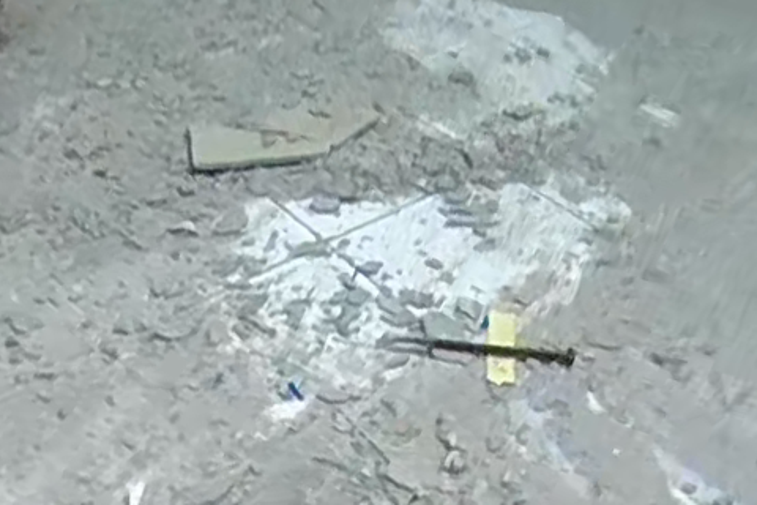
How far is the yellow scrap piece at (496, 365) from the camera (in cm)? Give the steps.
Edge pixels: (503, 310), (499, 385)
Real span: about 8.1 cm
Apparent span = sqrt((503 - 499)^2 + (385 - 310)^2) = 75 px
Focal length: about 900 px
Distance = focal length * real span / apparent span = 900 * 8.1 / 75 = 97.2 cm
